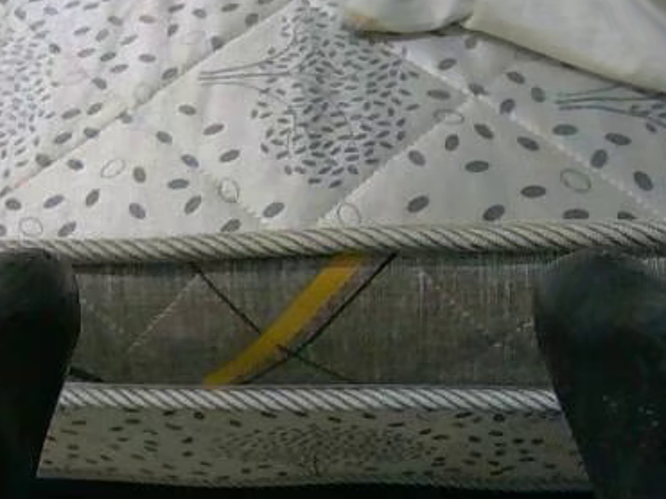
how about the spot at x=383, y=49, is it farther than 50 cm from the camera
no
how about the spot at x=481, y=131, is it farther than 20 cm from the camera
yes
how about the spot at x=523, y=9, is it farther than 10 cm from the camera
yes
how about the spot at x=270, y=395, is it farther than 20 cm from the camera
yes
